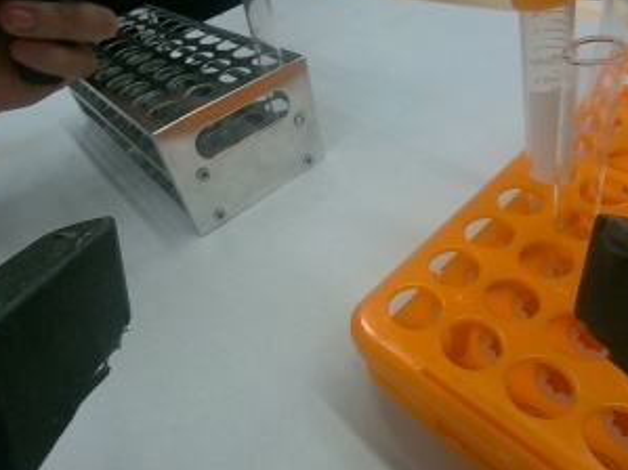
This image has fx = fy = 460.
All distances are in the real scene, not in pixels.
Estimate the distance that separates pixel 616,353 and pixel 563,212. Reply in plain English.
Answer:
From pixel 616,353 to pixel 563,212 it is 104mm.
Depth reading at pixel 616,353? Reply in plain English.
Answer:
Pixel 616,353 sits 77mm from the camera.
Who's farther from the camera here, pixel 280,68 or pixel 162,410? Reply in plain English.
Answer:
Looking at pixel 280,68 and pixel 162,410, the one further back is pixel 280,68.
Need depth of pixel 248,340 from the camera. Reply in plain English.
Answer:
The distance from the camera to pixel 248,340 comes out to 220mm.
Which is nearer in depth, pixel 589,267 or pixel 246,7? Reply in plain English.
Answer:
Of pixel 589,267 and pixel 246,7, nearest the camera position is pixel 589,267.
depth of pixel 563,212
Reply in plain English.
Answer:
The z-distance from the camera to pixel 563,212 is 168mm.
